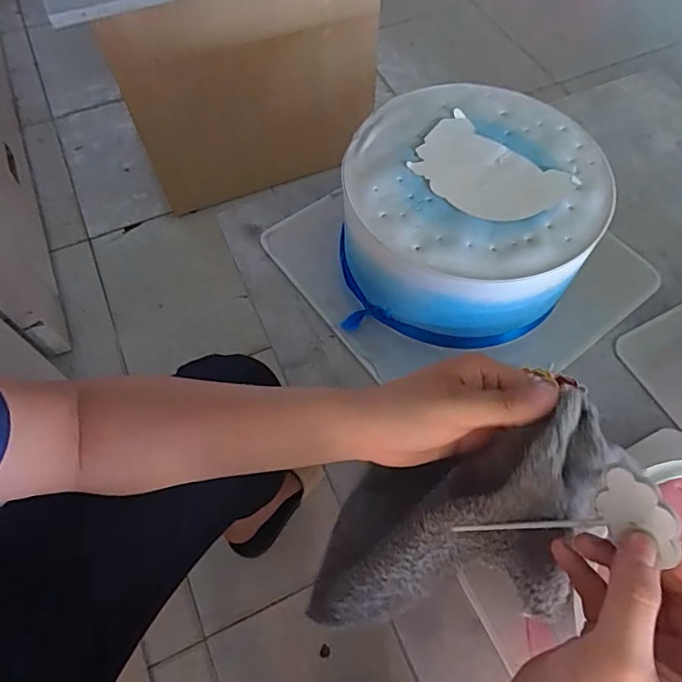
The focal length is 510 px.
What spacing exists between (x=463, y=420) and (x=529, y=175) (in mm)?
217

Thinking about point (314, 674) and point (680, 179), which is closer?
point (680, 179)

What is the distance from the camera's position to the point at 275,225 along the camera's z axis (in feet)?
1.62

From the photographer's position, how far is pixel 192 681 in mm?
733

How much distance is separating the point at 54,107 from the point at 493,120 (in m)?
1.29

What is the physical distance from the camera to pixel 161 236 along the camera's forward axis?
108.4 cm

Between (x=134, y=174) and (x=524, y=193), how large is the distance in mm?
1026

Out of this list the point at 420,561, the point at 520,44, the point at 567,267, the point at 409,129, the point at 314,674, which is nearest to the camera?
the point at 420,561

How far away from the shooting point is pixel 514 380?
0.27 metres

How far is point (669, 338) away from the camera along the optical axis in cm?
42.9

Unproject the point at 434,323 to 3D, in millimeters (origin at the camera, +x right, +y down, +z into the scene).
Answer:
(73, -14, 396)

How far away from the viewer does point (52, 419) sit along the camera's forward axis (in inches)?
12.58

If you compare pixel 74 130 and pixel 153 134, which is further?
pixel 74 130

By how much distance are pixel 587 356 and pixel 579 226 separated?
0.12m

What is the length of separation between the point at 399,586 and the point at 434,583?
2.5 centimetres

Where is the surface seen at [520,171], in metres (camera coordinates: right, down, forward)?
(0.135, -0.128, 0.382)

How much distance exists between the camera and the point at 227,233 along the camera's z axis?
490 mm

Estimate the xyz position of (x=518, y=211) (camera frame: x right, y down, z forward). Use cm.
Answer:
(12.7, -9.3, 36.3)

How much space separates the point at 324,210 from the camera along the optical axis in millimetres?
496

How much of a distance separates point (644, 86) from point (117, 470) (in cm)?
66.5

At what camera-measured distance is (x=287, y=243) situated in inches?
18.96

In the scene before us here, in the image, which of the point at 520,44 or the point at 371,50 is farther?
the point at 520,44

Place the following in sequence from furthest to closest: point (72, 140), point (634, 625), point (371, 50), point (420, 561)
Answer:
point (72, 140)
point (371, 50)
point (420, 561)
point (634, 625)
